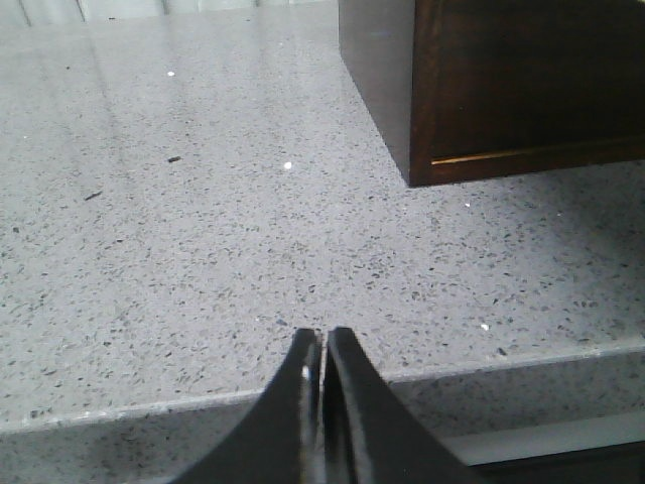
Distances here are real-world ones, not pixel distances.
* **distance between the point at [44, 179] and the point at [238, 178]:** 12.2 cm.
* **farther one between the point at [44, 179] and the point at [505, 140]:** The point at [44, 179].
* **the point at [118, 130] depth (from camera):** 36.4 cm.
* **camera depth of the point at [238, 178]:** 28.9 cm.
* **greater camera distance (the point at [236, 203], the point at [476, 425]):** The point at [236, 203].
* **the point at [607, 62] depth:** 23.6 cm.
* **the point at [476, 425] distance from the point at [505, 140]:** 14.3 cm.
